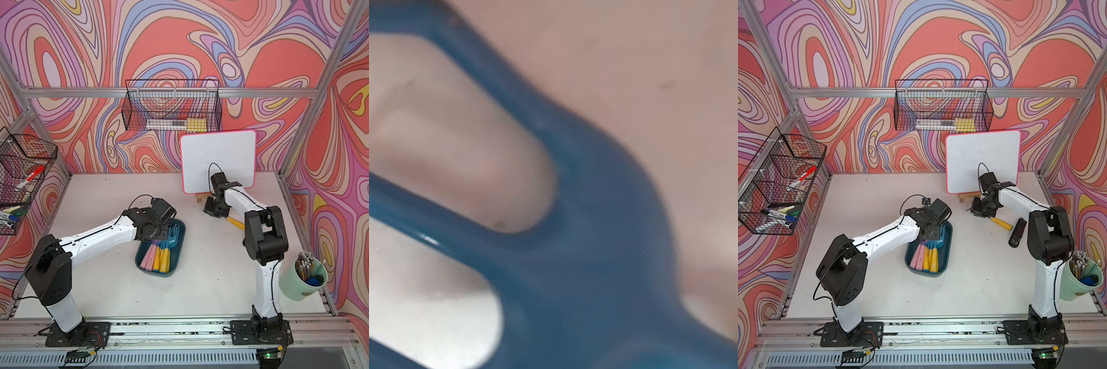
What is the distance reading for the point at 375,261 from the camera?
0.371ft

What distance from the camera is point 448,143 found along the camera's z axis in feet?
0.356

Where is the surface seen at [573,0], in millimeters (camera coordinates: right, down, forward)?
(3, -38, 105)

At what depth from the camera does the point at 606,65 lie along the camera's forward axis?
0.353 ft

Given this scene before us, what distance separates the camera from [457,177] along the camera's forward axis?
0.110 m

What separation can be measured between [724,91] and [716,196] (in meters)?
0.021

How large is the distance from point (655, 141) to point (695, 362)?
45 millimetres

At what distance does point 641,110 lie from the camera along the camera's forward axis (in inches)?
4.32

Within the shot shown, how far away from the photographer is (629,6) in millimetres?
106

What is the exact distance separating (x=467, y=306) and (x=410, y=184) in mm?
35

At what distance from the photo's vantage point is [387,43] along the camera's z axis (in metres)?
0.103

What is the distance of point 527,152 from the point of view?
11.0 centimetres

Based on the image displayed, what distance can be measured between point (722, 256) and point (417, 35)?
0.284 ft

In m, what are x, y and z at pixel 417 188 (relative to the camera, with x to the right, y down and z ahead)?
(-0.035, 0.001, 0.110)

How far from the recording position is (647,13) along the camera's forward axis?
106 mm

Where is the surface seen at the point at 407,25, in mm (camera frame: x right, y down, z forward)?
(-35, -35, 100)
